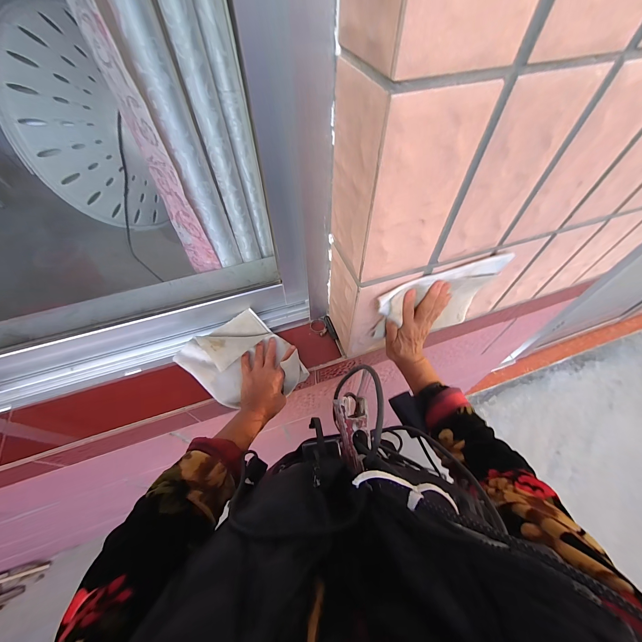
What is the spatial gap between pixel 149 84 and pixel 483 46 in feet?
1.368

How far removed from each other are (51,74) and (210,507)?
2.679ft

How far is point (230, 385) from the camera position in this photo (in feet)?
1.675

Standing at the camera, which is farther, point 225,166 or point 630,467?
point 630,467

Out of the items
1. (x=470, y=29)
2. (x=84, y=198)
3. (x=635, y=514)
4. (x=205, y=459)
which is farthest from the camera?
(x=635, y=514)

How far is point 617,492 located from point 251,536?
5.643 ft

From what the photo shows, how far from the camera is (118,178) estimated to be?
653mm

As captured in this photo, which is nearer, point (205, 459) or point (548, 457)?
point (205, 459)

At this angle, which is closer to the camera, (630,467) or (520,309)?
(520,309)

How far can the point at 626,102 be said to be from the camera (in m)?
0.273

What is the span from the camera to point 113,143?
0.615m

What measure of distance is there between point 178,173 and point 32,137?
0.350m

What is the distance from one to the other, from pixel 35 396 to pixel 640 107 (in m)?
0.935

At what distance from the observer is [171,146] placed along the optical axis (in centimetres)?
44.3

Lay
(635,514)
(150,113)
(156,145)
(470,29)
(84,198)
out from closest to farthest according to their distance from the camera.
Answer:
1. (470,29)
2. (150,113)
3. (156,145)
4. (84,198)
5. (635,514)

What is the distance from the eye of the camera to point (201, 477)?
0.340m

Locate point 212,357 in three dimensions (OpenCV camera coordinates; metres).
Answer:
(-0.202, 0.068, 0.519)

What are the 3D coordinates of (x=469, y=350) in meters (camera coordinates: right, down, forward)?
(0.402, 0.081, 0.757)

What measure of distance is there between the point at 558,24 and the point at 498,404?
1518mm

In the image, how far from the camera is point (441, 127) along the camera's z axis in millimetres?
228

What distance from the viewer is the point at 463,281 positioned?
17.17 inches

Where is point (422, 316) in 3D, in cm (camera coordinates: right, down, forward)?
(16.0, -0.7, 44.1)

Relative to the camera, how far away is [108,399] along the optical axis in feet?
2.030
